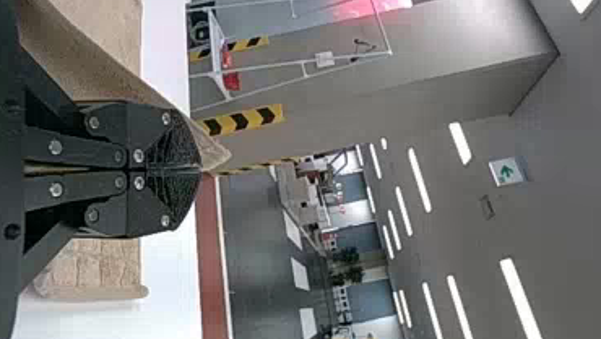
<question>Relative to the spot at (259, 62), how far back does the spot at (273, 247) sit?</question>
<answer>The gap is 2.73 m.</answer>
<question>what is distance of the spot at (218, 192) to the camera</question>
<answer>Maybe 3.29 m.</answer>
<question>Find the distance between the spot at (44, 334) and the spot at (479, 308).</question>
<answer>5.61 m or so.</answer>
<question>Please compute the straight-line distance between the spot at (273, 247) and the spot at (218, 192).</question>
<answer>The distance is about 2.29 m.</answer>
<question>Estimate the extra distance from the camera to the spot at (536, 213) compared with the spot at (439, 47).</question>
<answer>Approximately 0.52 m.</answer>
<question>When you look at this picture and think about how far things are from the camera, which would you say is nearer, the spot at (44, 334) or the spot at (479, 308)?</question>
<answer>It looks like the spot at (44, 334) is nearer.</answer>
